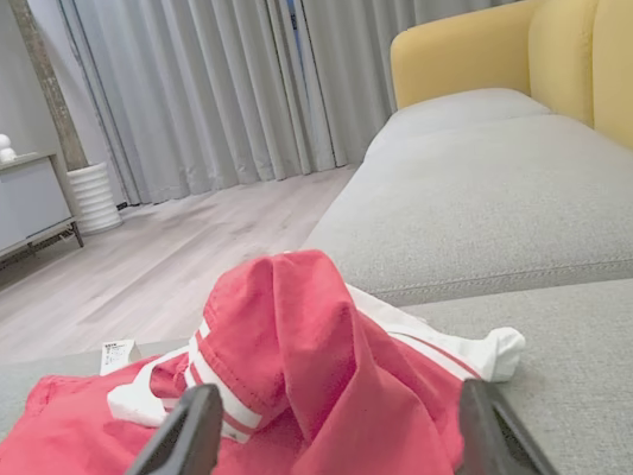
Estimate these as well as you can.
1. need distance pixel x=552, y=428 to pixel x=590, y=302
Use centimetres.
17.2 cm
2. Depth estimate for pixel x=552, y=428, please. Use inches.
10.7 in
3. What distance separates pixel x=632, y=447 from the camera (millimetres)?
247 mm
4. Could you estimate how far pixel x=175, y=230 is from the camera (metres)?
3.055 m
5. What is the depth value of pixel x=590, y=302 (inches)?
16.3 in
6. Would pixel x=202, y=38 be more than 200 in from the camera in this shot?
no
